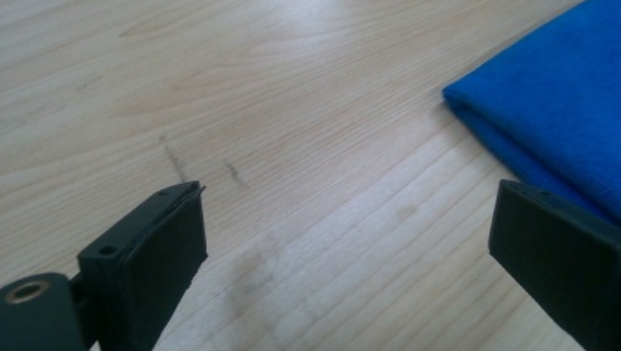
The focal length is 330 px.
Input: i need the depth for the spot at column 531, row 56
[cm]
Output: 15.8 centimeters from the camera.
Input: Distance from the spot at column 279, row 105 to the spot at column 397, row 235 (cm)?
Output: They're about 8.7 centimeters apart.
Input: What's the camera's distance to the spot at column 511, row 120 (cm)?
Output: About 14.2 centimeters.
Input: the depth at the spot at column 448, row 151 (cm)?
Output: 15.6 centimeters, roughly.
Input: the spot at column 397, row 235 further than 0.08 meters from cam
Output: yep
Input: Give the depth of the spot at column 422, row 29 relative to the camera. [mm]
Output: Close to 195 millimeters.
